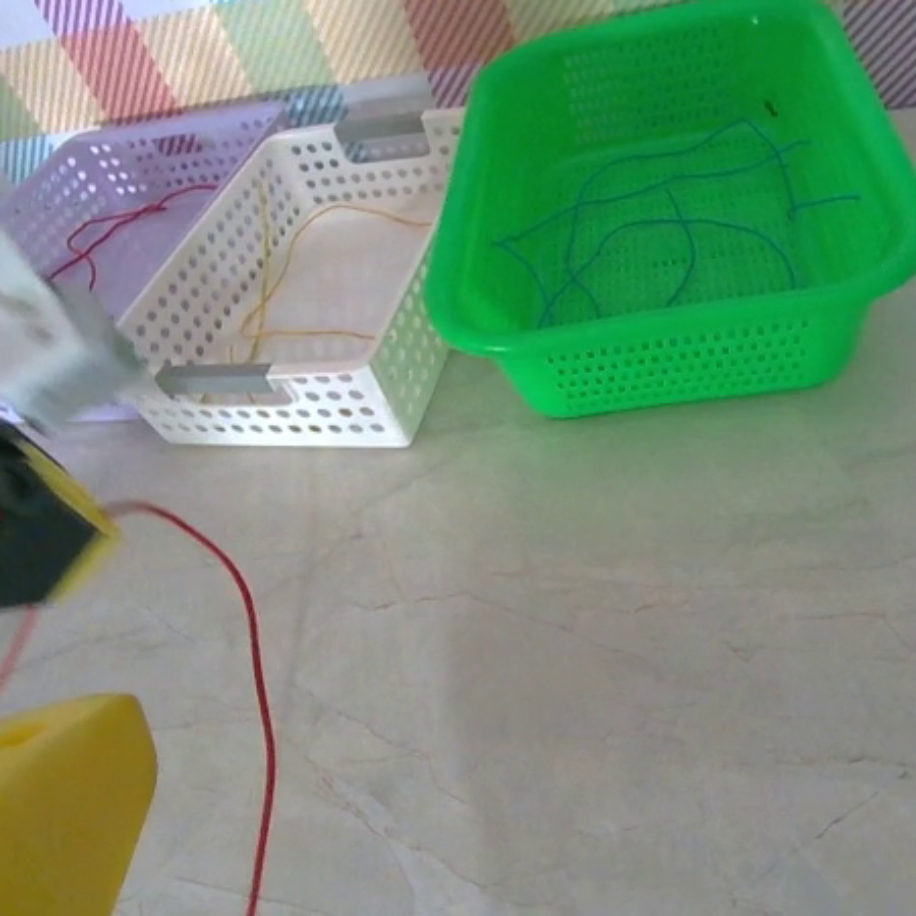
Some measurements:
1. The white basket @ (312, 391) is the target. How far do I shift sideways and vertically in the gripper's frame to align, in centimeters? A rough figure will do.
Move 14 centimeters left and 12 centimeters down.
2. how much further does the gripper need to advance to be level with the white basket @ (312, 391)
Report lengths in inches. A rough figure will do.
That'd be 14 inches.
